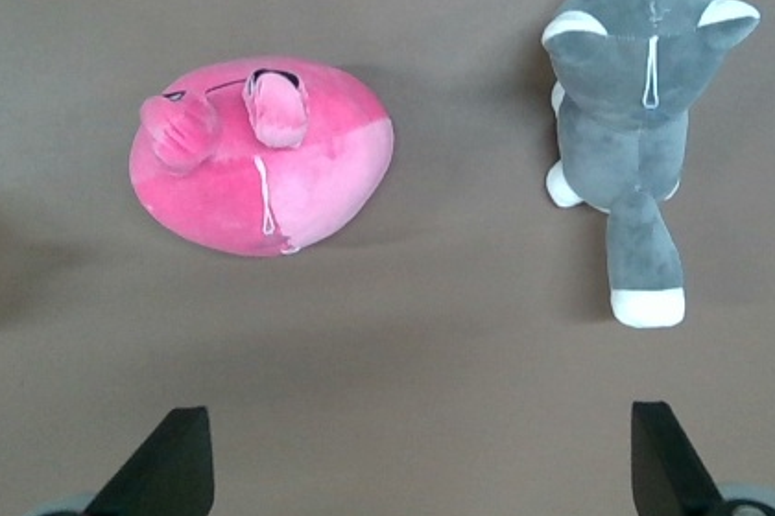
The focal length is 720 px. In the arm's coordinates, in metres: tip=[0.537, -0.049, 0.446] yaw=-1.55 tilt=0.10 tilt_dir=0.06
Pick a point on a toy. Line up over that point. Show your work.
Toy: pixel (262, 153)
Spot straight below the gripper: (455, 219)
Error right in the image: about -0.118 m
Error up in the image: about 0.059 m
Image right, in the arm's axes = (cos(yaw), sin(yaw)) = (cos(-1.55), sin(-1.55)) = (0.021, -1.000)
Image up, in the arm's axes = (-sin(yaw), cos(yaw)) = (1.000, 0.021)
Move = error right * image right + error up * image up = -0.118 * (0.021, -1.000) + 0.059 * (1.000, 0.021) = (0.057, 0.119) m
New position = tip + move = (0.537, -0.049) + (0.057, 0.119) = (0.594, 0.070) m
Distance to move = sqrt(0.057^2 + 0.119^2) = 0.132 m
Already lined up (within 0.02 m)? 0.132 >= 0.02, so no
